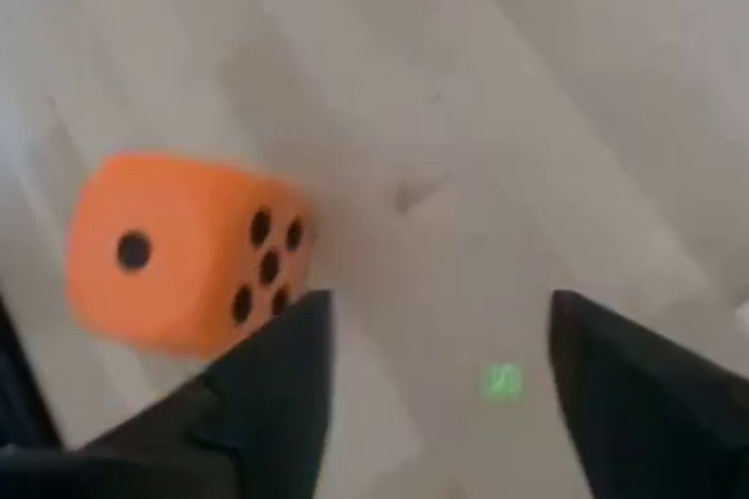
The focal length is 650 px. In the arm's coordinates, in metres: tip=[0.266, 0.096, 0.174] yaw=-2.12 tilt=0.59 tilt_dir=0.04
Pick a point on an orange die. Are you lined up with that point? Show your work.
Orange die: pixel (188, 240)
Spot straight below the gripper: (560, 299)
Error right in the image ≈ -0.123 m
Error up in the image ≈ 0.022 m
Image right, in the arm's axes = (cos(yaw), sin(yaw)) = (cos(-2.12), sin(-2.12)) = (-0.522, -0.853)
Image up, in the arm's axes = (-sin(yaw), cos(yaw)) = (0.853, -0.522)
Move = error right · image right + error up · image up = -0.123 · (-0.522, -0.853) + 0.022 · (0.853, -0.522) = (0.083, 0.093) m
New position = tip + move = (0.266, 0.096) + (0.083, 0.093) = (0.349, 0.189) m
Length of the move = √(0.083² + 0.093²) = 0.125 m
Lined up (within 0.02 m)? 0.125 ≥ 0.02, so no
